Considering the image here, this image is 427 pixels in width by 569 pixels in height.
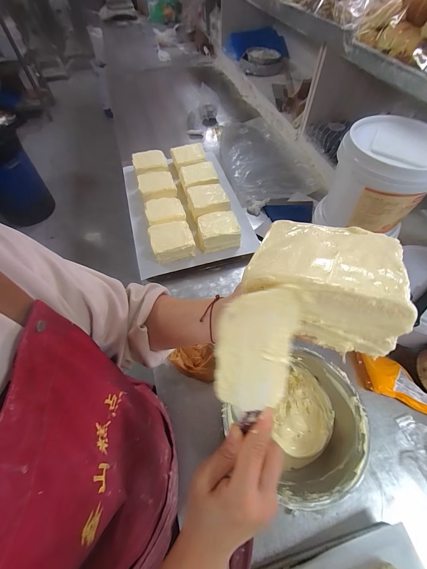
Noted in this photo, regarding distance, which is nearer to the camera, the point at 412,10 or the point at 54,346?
the point at 54,346

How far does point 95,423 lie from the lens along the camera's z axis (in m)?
0.279

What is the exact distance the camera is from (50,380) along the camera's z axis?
239 millimetres

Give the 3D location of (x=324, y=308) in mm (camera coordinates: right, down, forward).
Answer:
(89, 20, 200)

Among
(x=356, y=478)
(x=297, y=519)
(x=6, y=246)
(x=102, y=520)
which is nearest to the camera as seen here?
(x=6, y=246)

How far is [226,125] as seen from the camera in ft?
3.979

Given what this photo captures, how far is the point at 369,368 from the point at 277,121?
3.805 feet

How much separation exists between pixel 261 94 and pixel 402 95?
724 mm

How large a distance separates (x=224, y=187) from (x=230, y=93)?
939 mm

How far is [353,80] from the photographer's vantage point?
84.6cm

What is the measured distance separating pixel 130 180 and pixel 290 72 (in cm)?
110.7

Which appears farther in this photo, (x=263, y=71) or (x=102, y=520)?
(x=263, y=71)

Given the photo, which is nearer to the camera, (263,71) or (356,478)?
(356,478)

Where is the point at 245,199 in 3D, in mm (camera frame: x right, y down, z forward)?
(125, -326, 952)

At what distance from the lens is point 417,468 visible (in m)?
0.508

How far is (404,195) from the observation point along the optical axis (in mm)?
471

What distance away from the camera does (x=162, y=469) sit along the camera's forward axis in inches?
15.23

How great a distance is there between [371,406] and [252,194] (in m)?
0.771

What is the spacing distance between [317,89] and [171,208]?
2.520 feet

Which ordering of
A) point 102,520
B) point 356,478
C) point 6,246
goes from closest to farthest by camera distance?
1. point 6,246
2. point 102,520
3. point 356,478

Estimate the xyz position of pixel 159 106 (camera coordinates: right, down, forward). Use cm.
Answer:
(-31.7, -104.3, 145.2)

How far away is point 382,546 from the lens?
1.387 feet

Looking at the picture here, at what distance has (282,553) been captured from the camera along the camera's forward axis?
44.1 cm
